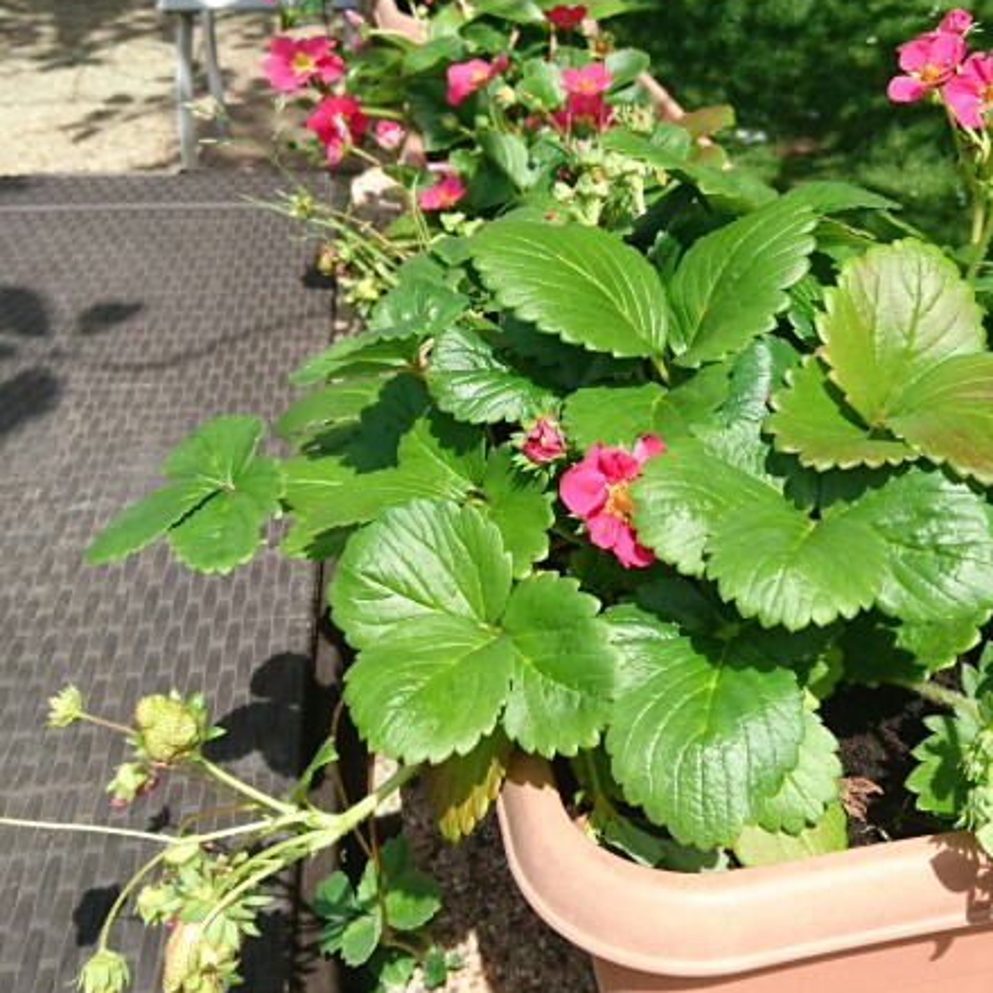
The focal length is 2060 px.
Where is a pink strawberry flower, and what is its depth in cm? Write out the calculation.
Pixel: (610, 497)
Edges: (599, 441), (624, 565)
Size in pixels = sqrt((624 - 599)^2 + (565 - 441)^2) = 126 px
Physical size: about 3.6 cm
Depth = focal length * physical size / size in pixels = 2060 * 3.6 / 126 = 58.9 cm
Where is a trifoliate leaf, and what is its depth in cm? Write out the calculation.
Pixel: (702, 739)
Edges: (655, 639), (739, 836)
Size in pixels = sqrt((739 - 655)^2 + (836 - 639)^2) = 214 px
Physical size: about 5.9 cm
Depth = focal length * physical size / size in pixels = 2060 * 5.9 / 214 = 56.8 cm
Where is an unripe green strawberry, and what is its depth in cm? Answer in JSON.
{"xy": [179, 960], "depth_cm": 58.1}
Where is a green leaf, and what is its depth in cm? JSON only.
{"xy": [948, 378], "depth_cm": 60.8}
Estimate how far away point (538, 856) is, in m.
0.603
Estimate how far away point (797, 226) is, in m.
0.626
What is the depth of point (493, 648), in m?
0.595
